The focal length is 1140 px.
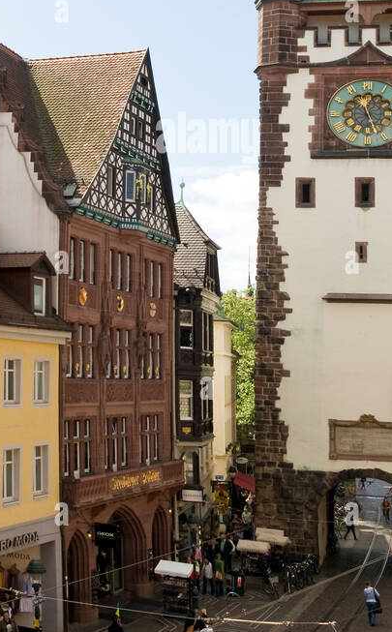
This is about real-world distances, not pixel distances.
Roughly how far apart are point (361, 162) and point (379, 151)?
0.81 meters

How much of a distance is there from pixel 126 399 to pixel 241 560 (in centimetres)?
897

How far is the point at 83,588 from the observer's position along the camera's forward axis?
1369 inches

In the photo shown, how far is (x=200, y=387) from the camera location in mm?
55878

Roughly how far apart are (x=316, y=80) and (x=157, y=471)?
16.2 metres

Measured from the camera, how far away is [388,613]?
3670 centimetres

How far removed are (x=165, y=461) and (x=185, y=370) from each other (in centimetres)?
1309

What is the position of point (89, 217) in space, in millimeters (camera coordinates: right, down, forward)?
(-3380, -3126, 35952)

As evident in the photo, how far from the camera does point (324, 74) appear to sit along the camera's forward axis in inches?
1724

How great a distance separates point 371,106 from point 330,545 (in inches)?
696

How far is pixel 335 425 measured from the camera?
43087 mm

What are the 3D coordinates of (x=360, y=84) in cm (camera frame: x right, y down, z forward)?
(643, -899, 4355)

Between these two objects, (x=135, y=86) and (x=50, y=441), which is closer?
(x=50, y=441)

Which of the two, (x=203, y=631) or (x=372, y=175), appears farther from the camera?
(x=372, y=175)

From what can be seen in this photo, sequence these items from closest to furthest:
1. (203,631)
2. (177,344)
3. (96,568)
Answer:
(203,631) < (96,568) < (177,344)

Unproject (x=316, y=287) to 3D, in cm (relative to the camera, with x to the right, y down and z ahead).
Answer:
(463, -108, 4356)

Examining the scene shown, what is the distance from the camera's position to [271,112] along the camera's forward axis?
1743 inches

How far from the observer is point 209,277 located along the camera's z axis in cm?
5807

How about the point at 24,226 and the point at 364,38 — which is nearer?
the point at 24,226

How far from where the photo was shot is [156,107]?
4249cm

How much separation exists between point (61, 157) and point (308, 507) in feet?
53.1

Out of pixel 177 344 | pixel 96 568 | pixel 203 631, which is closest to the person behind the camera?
pixel 203 631

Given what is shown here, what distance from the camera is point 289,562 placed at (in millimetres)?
42544
